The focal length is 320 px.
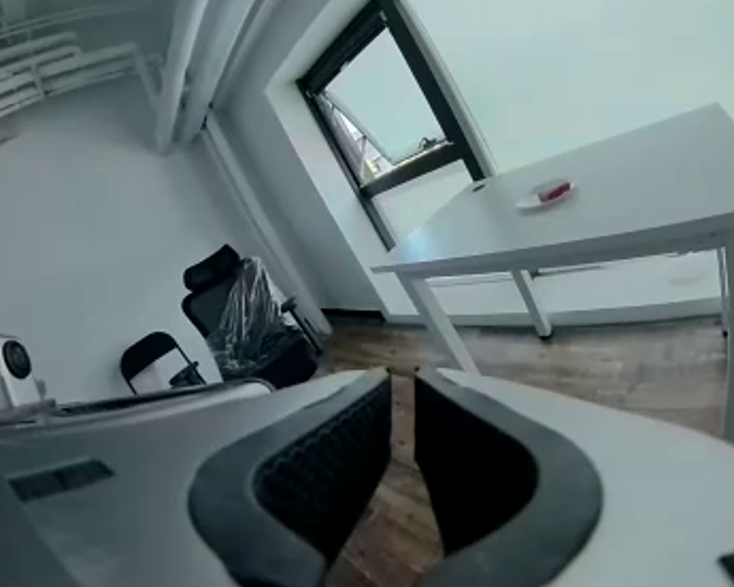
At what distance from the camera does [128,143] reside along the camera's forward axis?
2.04m

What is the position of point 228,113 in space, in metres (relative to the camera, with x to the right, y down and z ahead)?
(-1.100, -1.313, 2.122)

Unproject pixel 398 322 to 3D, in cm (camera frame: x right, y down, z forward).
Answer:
(21.2, 19.7, 221.2)

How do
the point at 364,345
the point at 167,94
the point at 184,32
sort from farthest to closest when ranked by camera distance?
the point at 364,345 → the point at 167,94 → the point at 184,32

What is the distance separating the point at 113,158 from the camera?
200.1cm

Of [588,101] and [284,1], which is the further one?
[284,1]

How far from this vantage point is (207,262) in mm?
1764

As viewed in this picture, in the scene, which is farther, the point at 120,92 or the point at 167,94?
the point at 120,92

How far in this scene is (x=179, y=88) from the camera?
4.779ft

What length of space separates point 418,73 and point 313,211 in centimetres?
113.5

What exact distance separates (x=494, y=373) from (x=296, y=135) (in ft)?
5.59

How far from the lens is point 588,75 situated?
0.85 meters

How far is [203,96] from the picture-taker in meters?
1.67

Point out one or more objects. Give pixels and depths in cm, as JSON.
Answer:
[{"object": "plate", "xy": [532, 196], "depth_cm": 67.6}, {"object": "table", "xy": [673, 192], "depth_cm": 35.1}]

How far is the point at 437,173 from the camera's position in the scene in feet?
5.30

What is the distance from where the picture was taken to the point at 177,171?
226.9 cm

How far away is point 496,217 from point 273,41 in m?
1.57

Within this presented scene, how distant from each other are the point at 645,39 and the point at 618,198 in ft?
2.88
